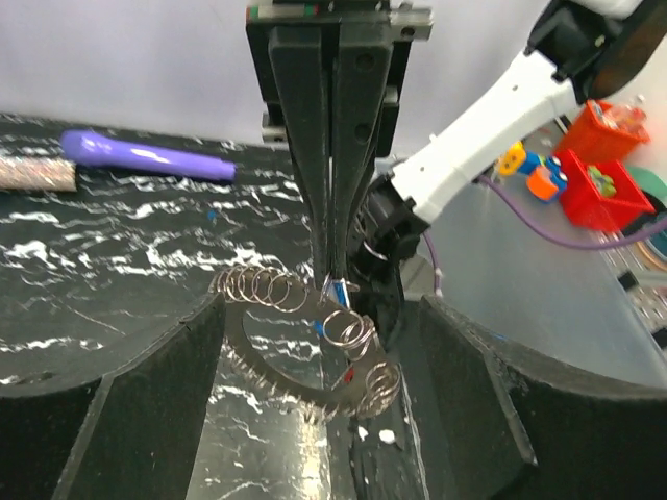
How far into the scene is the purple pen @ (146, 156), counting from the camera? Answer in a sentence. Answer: The camera sees the purple pen @ (146, 156) at a depth of 582 mm.
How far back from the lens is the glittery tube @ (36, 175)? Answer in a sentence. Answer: The distance between the lens and the glittery tube @ (36, 175) is 520 mm.
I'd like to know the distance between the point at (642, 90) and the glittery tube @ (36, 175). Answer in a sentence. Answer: The glittery tube @ (36, 175) lies at a distance from the point at (642, 90) of about 2765 mm.
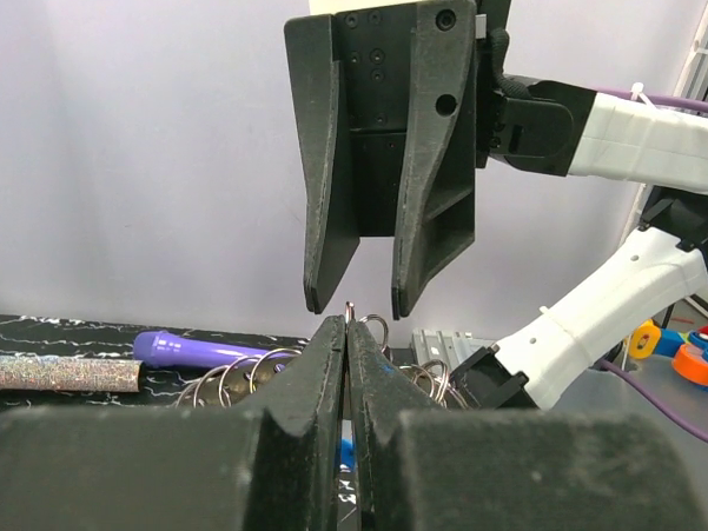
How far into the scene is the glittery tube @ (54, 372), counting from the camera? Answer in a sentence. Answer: The camera sees the glittery tube @ (54, 372) at a depth of 547 mm.
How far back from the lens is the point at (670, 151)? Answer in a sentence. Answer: The distance between the lens and the point at (670, 151) is 347 mm.
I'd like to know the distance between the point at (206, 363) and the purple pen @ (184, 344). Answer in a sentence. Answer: The purple pen @ (184, 344) lies at a distance from the point at (206, 363) of about 39 mm.
